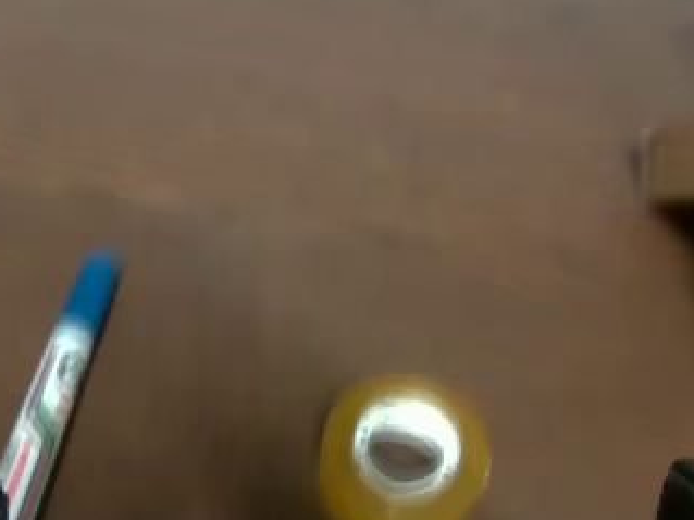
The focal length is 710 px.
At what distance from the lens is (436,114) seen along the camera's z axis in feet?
1.316

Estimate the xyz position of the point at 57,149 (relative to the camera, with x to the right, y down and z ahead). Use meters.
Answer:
(-0.139, -0.053, 0.334)

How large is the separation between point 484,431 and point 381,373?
4.4cm

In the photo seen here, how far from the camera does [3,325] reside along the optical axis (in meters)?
0.264

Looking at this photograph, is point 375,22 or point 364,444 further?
point 375,22

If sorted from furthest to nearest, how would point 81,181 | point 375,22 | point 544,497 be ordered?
point 375,22, point 81,181, point 544,497

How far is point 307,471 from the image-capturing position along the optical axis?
24.4 cm

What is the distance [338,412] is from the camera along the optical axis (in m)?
0.240

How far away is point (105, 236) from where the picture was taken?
0.992 feet

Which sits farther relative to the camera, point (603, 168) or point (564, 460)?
point (603, 168)

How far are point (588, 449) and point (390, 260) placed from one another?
11.2cm

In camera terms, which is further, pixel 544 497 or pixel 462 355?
pixel 462 355

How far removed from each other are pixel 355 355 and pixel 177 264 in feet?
0.279

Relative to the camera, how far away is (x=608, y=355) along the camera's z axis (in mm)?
301

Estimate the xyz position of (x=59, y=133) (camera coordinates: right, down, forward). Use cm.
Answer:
(-14.1, -6.2, 34.1)

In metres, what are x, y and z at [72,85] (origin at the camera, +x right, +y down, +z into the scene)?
(-0.146, -0.093, 0.368)

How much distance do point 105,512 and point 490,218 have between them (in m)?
0.217

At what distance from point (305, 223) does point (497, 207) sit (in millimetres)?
98

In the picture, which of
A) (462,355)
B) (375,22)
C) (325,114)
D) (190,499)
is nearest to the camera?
(190,499)

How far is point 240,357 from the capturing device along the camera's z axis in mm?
271

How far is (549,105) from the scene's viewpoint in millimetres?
424

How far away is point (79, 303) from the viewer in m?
0.259

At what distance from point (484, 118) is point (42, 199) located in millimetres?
240
